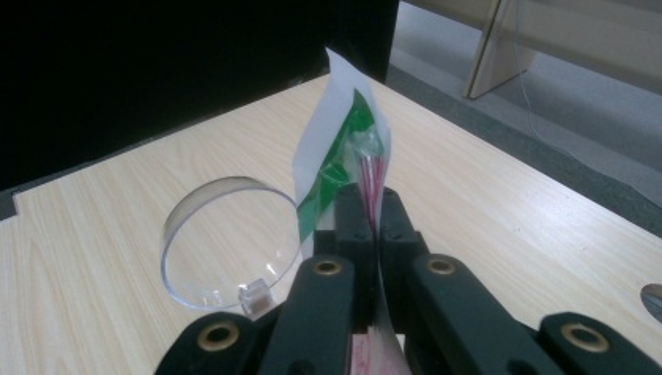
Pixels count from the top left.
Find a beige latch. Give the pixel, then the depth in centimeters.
not in this picture
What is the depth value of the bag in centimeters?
around 12.9 cm
